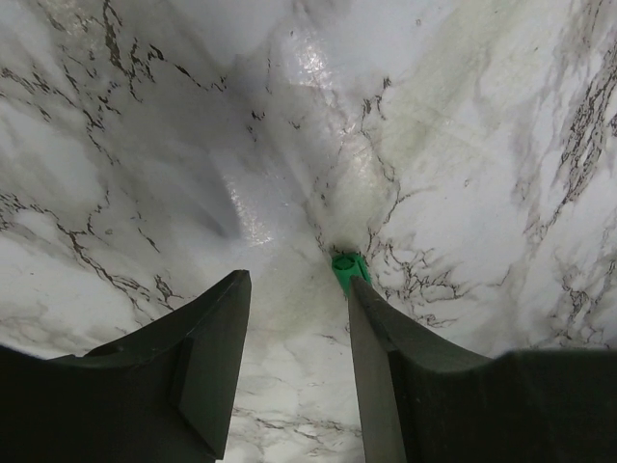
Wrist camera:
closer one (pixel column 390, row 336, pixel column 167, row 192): pixel column 390, row 336
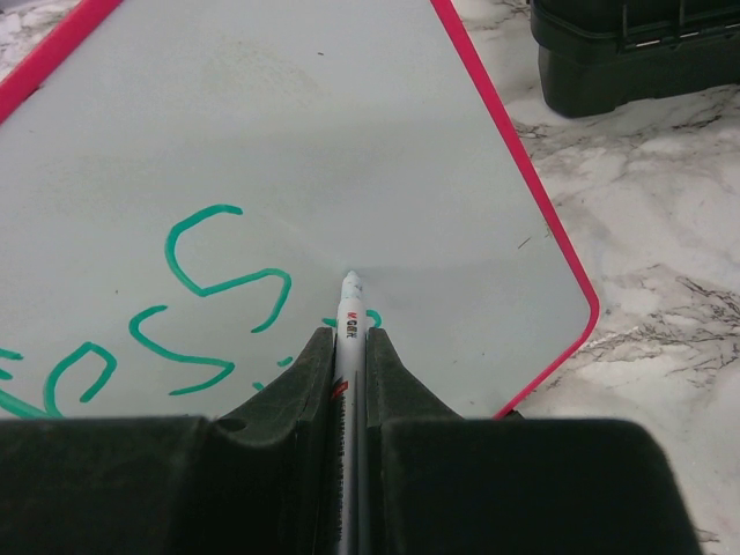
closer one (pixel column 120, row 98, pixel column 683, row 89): pixel column 120, row 98
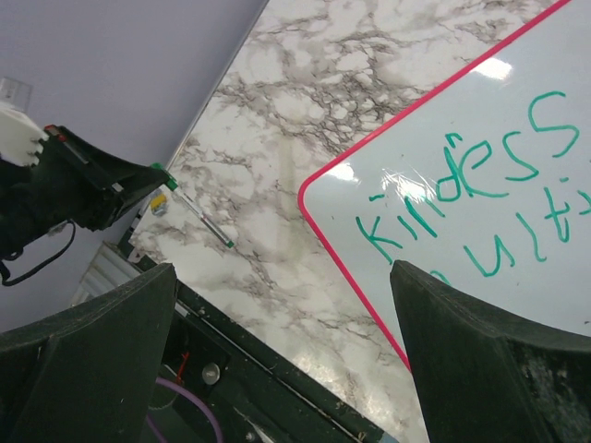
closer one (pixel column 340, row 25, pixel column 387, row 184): pixel column 387, row 184
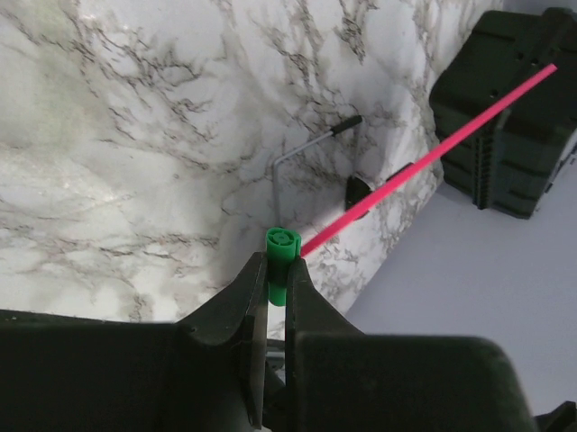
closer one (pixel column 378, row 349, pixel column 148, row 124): pixel column 378, row 349
